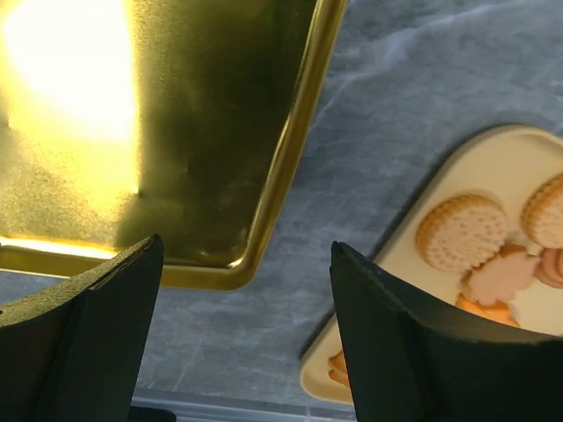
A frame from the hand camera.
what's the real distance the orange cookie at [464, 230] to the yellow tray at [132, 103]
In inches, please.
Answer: roughly 7.0 inches
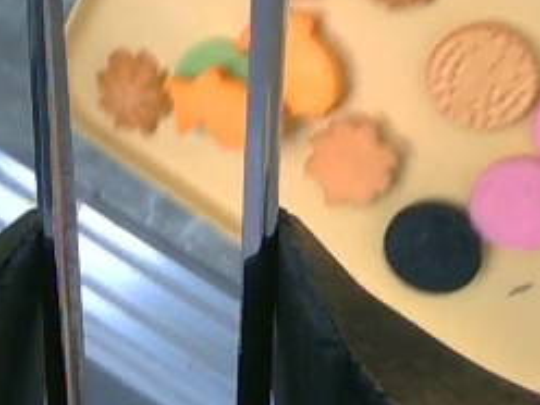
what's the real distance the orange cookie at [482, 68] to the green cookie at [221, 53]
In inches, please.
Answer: roughly 4.8 inches
